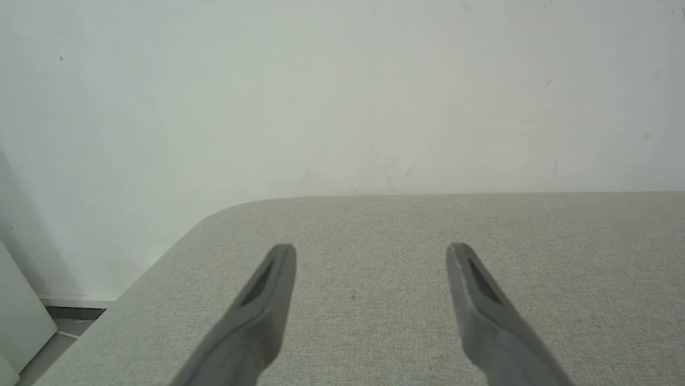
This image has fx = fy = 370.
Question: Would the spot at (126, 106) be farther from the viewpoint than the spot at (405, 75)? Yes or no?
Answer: yes

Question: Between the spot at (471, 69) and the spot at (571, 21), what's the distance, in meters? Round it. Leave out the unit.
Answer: 0.14

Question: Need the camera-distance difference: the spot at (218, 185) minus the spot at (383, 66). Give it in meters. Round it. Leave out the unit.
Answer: 0.15

